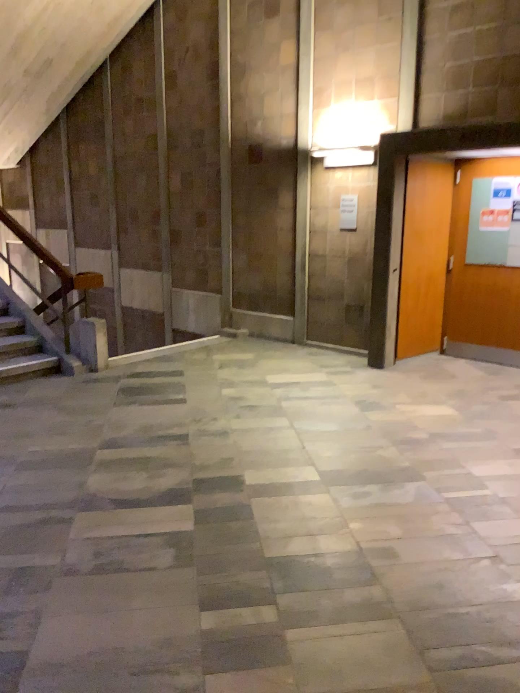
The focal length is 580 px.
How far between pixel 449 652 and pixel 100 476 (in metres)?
2.12

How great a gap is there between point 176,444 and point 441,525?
1807mm

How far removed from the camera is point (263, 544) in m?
2.69

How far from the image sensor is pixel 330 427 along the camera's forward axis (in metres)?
4.16

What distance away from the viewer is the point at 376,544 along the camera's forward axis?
106 inches

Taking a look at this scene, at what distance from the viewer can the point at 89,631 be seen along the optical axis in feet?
6.98

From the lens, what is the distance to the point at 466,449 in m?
3.79

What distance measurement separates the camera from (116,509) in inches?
119

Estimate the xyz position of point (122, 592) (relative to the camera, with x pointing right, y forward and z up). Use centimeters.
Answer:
(-56, 234, -103)

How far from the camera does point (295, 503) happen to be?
10.1ft

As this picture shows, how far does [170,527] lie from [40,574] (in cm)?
63

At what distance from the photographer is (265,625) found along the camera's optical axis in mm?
2156

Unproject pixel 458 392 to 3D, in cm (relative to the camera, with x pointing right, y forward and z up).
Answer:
(171, 495, -46)

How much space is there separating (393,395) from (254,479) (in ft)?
6.24

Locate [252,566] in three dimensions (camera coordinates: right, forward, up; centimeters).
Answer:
(-3, 253, -100)

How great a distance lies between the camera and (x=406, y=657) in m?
2.00

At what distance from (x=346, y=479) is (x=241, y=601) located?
124 centimetres
